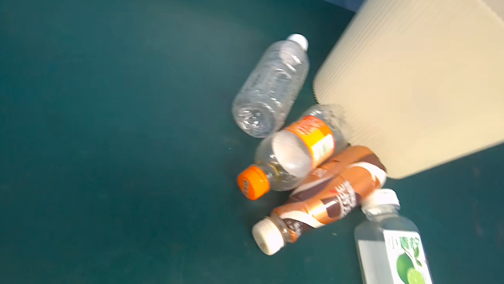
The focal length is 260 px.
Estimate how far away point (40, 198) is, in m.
0.240
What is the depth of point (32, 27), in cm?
30.0
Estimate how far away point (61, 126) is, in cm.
26.9
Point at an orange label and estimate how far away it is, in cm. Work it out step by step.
Pixel: (312, 131)
Edges: (300, 119), (328, 157)
Apparent size = √((328 - 300)² + (157 - 119)²) = 47 px
Actual size ≈ 4.9 cm
Distance from the camera = focal length · actual size / apparent size = 260 · 4.9 / 47 = 27.1 cm
